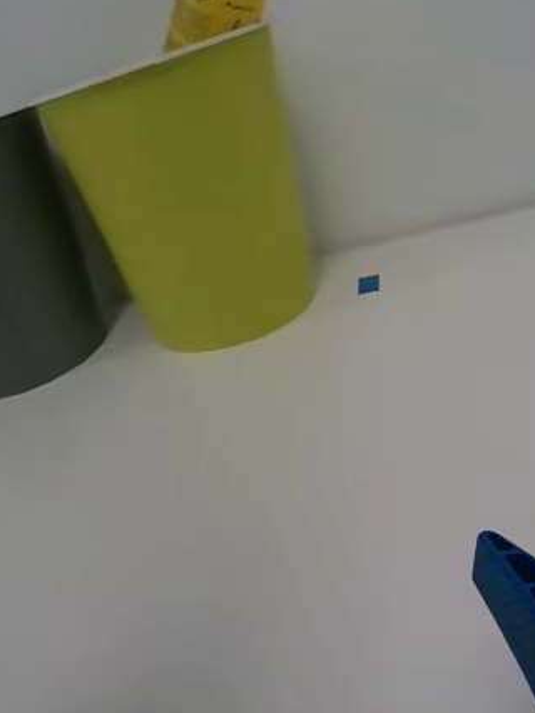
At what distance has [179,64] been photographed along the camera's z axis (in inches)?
17.48

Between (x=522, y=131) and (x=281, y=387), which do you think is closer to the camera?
(x=281, y=387)

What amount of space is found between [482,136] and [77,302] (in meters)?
0.412

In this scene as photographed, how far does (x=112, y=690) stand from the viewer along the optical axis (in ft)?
0.920

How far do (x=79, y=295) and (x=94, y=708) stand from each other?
1.361 ft

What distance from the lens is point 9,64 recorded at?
62.0cm

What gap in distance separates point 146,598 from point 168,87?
331 millimetres

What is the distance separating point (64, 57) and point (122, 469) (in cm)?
41.3

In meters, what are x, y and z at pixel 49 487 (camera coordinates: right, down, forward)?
(-0.149, 0.090, 0.439)

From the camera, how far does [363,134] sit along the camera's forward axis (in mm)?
635

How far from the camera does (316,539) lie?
0.331m

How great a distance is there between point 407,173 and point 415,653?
1.634ft

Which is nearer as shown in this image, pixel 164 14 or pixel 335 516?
pixel 335 516

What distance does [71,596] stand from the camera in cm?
34.0

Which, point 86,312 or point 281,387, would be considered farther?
point 86,312

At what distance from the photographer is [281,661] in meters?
0.272

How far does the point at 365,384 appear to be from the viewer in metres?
0.449

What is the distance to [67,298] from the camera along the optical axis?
0.599 meters

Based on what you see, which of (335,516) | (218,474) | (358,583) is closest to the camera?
(358,583)

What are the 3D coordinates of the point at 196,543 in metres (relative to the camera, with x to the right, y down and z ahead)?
(-0.039, 0.101, 0.352)

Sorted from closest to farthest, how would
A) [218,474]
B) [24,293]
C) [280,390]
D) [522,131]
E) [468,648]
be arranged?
[468,648], [218,474], [280,390], [24,293], [522,131]

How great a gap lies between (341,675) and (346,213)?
1.648ft

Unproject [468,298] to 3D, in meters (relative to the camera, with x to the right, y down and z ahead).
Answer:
(0.156, -0.045, 0.518)
